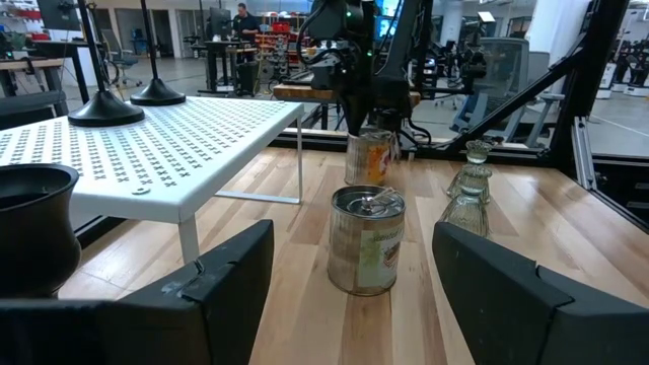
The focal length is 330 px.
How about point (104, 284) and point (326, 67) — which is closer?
point (104, 284)

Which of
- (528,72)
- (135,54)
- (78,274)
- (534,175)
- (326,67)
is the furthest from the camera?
(135,54)

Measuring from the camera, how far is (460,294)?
8.9 centimetres

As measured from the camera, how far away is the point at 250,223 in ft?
1.468

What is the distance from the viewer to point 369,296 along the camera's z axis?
1.086ft

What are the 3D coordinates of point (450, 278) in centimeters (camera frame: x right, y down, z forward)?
(3.6, 2.7, 9.5)

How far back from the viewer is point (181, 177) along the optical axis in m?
0.219

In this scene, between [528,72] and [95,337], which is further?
[528,72]

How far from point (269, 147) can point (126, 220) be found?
1.244 ft

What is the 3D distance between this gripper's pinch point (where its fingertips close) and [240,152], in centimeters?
17.9

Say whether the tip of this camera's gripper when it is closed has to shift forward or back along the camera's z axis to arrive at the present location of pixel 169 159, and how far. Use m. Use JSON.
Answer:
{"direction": "forward", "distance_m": 0.139}

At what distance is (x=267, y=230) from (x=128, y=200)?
0.459 ft

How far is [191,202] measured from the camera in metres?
0.196

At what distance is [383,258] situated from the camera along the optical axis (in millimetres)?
316

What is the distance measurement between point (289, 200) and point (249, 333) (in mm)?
433

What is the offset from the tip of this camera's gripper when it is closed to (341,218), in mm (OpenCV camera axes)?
(3, 12, 201)

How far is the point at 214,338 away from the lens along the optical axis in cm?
6.3

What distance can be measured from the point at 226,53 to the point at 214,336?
4.003m

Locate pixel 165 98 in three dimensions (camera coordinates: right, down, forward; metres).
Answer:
(-0.213, -0.114, 0.430)

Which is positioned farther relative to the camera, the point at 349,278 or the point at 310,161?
the point at 310,161

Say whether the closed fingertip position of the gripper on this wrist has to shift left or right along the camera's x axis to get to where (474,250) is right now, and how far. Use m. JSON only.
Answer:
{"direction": "right", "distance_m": 0.027}

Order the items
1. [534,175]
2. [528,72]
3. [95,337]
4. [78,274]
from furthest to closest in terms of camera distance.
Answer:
[528,72]
[534,175]
[78,274]
[95,337]

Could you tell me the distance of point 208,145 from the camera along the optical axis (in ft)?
0.918

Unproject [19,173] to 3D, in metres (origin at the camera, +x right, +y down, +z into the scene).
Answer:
(-0.176, -0.007, 0.186)

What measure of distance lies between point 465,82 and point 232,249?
93.37 inches

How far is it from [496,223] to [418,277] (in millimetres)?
193

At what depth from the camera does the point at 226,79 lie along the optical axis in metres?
3.660
